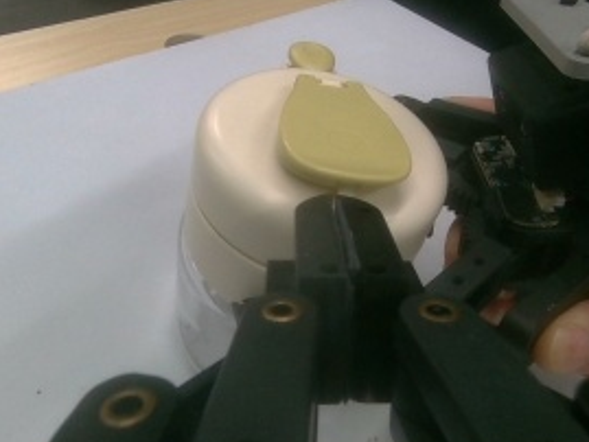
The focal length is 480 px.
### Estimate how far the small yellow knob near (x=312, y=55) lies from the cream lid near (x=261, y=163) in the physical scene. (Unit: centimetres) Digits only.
8.1

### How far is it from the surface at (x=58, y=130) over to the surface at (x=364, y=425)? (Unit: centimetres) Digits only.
23.4

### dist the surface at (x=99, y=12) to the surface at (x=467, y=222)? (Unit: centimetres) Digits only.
175.2

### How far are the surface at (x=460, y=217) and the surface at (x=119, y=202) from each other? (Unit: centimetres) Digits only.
17.6

